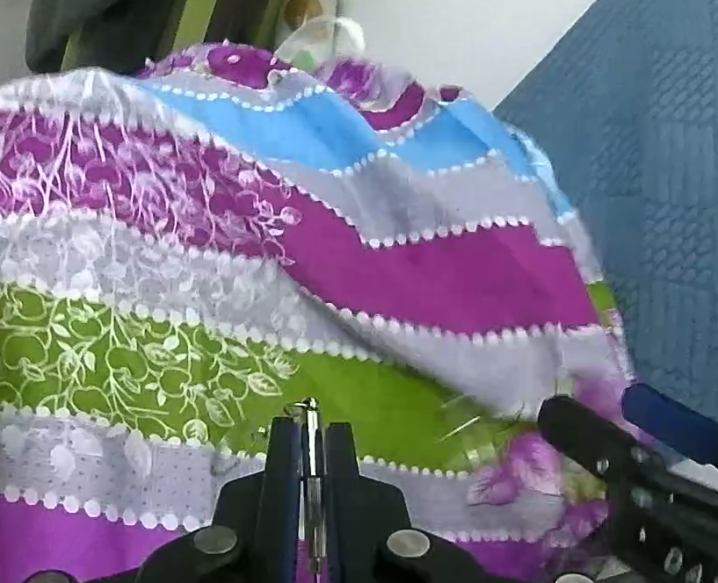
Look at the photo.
> How far off is the striped cloth at (147, 338) from whoever took this picture (cm)? Digits only. If it isn't there, say not visible.
24
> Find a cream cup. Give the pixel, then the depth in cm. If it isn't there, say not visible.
not visible
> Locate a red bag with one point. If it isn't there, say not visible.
not visible
> Range to the point at (58, 560) (cm)? Digits only.
16
> whats closer to the camera the point at (283, 493) or the point at (160, 520)
point at (283, 493)
